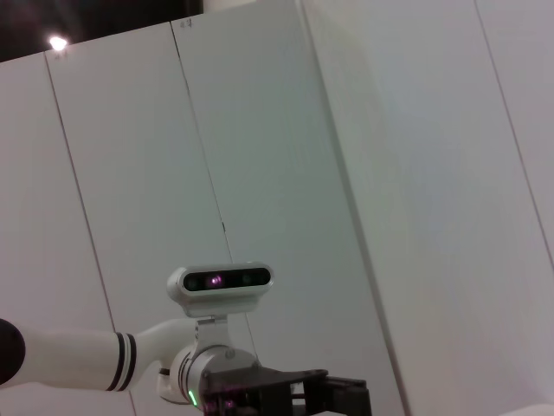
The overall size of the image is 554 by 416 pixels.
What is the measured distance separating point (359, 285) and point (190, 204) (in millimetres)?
518

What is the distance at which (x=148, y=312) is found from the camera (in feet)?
4.712

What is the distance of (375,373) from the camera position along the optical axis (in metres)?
1.421

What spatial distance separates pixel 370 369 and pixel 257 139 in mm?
702

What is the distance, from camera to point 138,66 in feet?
4.906

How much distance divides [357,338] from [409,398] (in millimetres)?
194

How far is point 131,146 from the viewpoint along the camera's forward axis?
58.07 inches

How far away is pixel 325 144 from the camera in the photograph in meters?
1.477

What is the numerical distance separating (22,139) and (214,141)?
531mm

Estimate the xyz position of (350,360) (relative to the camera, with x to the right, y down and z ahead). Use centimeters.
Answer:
(18.3, 41.1, 142.7)

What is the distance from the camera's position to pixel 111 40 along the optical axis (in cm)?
150.0

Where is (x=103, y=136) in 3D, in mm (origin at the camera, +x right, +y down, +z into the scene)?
(-501, -204, 1476)

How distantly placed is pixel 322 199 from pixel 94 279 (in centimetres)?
66.1

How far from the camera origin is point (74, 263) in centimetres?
144.1

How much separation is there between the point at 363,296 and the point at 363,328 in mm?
86

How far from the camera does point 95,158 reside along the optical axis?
1.470 m

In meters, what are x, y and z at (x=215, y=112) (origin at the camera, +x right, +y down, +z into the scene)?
(-0.191, -0.276, 1.487)

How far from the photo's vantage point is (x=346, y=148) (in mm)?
1378
